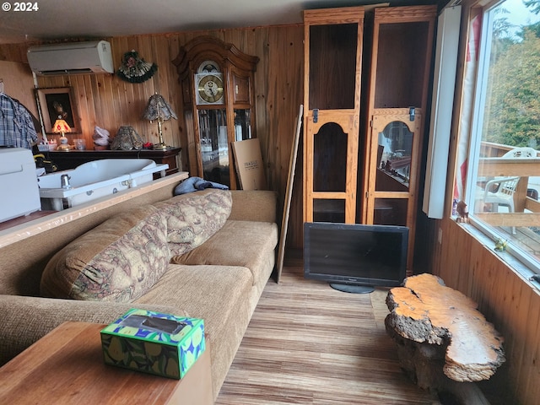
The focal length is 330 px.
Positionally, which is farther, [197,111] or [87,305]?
[197,111]

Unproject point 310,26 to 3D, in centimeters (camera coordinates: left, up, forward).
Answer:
(-32, 140, 264)

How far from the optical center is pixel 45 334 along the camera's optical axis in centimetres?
104

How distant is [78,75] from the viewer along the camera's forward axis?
3453mm

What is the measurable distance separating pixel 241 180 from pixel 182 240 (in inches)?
46.1

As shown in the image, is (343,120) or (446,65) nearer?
(446,65)

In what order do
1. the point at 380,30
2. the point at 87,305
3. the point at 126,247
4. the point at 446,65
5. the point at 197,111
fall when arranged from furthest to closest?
1. the point at 197,111
2. the point at 380,30
3. the point at 446,65
4. the point at 126,247
5. the point at 87,305

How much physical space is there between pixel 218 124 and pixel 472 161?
2131mm

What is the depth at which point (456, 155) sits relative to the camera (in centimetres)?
216

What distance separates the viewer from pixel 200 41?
2.91 metres

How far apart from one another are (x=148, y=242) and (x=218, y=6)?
1.88 m

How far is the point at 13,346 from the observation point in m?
1.05

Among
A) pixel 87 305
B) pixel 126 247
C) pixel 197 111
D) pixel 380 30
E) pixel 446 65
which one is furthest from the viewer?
pixel 197 111

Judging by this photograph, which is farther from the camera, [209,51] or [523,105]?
[209,51]

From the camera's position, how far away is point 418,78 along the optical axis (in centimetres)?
258

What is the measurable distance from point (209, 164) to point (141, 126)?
0.88 meters

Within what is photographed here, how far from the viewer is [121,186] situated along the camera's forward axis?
220 centimetres

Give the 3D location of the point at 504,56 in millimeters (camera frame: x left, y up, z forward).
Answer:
(-1247, 775, 1766)

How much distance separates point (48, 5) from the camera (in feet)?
7.88

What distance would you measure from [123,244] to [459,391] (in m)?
1.66

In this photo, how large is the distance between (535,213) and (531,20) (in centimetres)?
87

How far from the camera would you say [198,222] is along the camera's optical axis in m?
2.30

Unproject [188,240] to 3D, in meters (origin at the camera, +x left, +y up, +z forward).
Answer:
(0.54, -0.25, 2.19)
